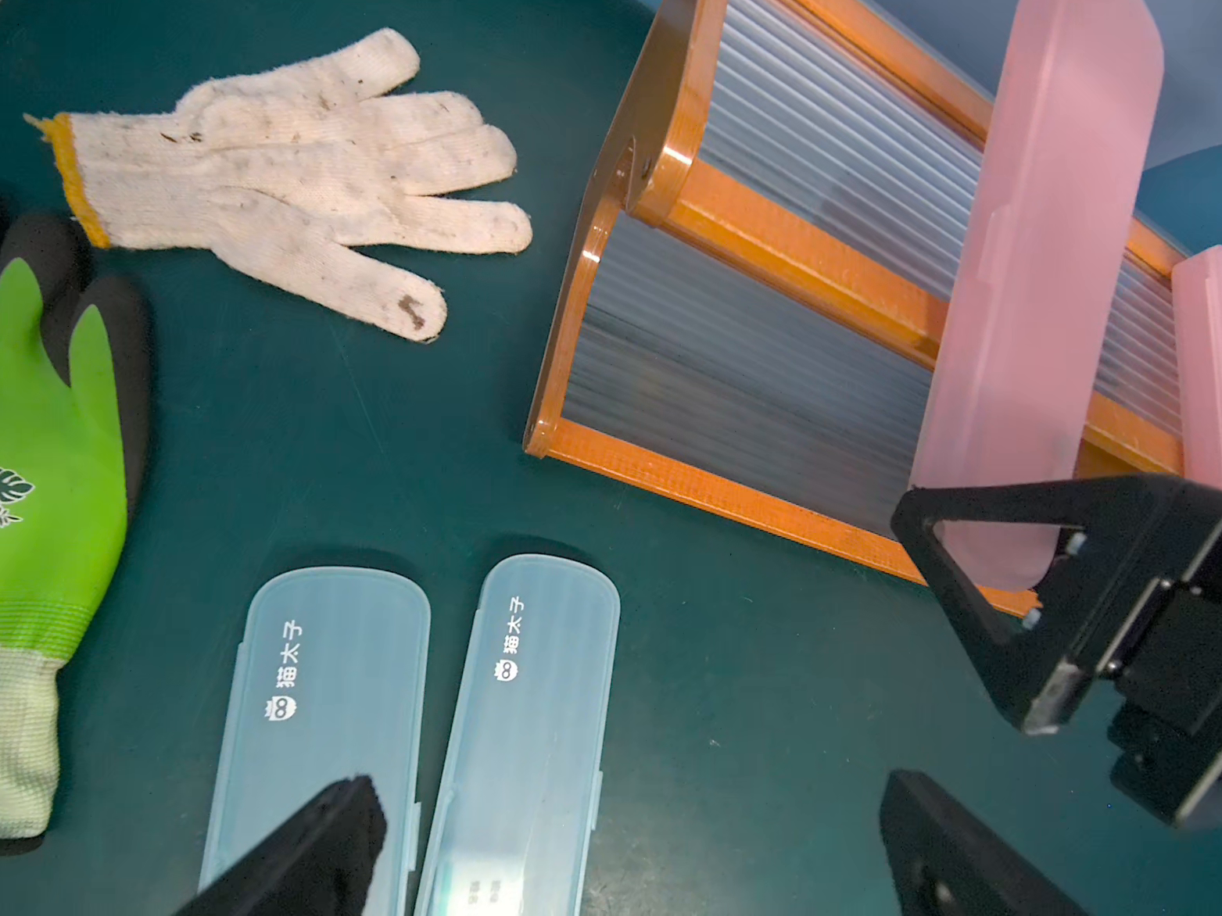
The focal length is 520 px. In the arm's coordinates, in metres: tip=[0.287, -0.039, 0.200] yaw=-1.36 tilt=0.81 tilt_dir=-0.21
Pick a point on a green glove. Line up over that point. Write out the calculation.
Green glove: pixel (18, 363)
Where the gripper would land: (489, 686)
Gap right in the picture ≈ -0.189 m
Gap up in the picture ≈ 0.121 m
Picture right, in the arm's axes = (cos(yaw), sin(yaw)) = (cos(-1.36), sin(-1.36)) = (0.209, -0.978)
Picture up, in the arm's axes = (-sin(yaw), cos(yaw)) = (0.978, 0.209)
Move = gap right · picture right + gap up · picture up = -0.189 · (0.209, -0.978) + 0.121 · (0.978, 0.209) = (0.079, 0.210) m
Target = tip + move = (0.287, -0.039) + (0.079, 0.210) = (0.366, 0.171) m
Distance to move = √(0.079² + 0.210²) = 0.224 m
Lined up before the move (within 0.02 m)? 0.224 ≥ 0.02, so no
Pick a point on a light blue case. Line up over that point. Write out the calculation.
Light blue case: pixel (331, 660)
Where the gripper would land: (489, 686)
Gap right in the picture ≈ -0.068 m
Gap up in the picture ≈ 0.012 m
Picture right, in the arm's axes = (cos(yaw), sin(yaw)) = (cos(-1.36), sin(-1.36)) = (0.209, -0.978)
Picture up, in the arm's axes = (-sin(yaw), cos(yaw)) = (0.978, 0.209)
Move = gap right · picture right + gap up · picture up = -0.068 · (0.209, -0.978) + 0.012 · (0.978, 0.209) = (-0.002, 0.069) m
Target = tip + move = (0.287, -0.039) + (-0.002, 0.069) = (0.285, 0.030) m
Distance to move = √((-0.002)² + 0.069²) = 0.069 m
Lined up before the move (within 0.02 m)? 0.069 ≥ 0.02, so no
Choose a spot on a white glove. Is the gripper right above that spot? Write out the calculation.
White glove: pixel (289, 165)
Where the gripper would land: (489, 686)
Gap right in the picture ≈ -0.114 m
Gap up in the picture ≈ 0.239 m
Picture right, in the arm's axes = (cos(yaw), sin(yaw)) = (cos(-1.36), sin(-1.36)) = (0.209, -0.978)
Picture up, in the arm's axes = (-sin(yaw), cos(yaw)) = (0.978, 0.209)
Move = gap right · picture right + gap up · picture up = -0.114 · (0.209, -0.978) + 0.239 · (0.978, 0.209) = (0.210, 0.161) m
Target = tip + move = (0.287, -0.039) + (0.210, 0.161) = (0.497, 0.122) m
Distance to move = √(0.210² + 0.161²) = 0.265 m
Lined up (within 0.02 m)? 0.265 ≥ 0.02, so no
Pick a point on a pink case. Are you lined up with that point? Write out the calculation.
Pink case: pixel (1081, 73)
Where the gripper would land: (489, 686)
Gap right in the picture ≈ 0.165 m
Gap up in the picture ≈ 0.204 m
Picture right, in the arm's axes = (cos(yaw), sin(yaw)) = (cos(-1.36), sin(-1.36)) = (0.209, -0.978)
Picture up, in the arm's axes = (-sin(yaw), cos(yaw)) = (0.978, 0.209)
Move = gap right · picture right + gap up · picture up = 0.165 · (0.209, -0.978) + 0.204 · (0.978, 0.209) = (0.234, -0.119) m
Target = tip + move = (0.287, -0.039) + (0.234, -0.119) = (0.521, -0.158) m
Distance to move = √(0.234² + (-0.119)²) = 0.263 m
Lined up (within 0.02 m)? 0.263 ≥ 0.02, so no
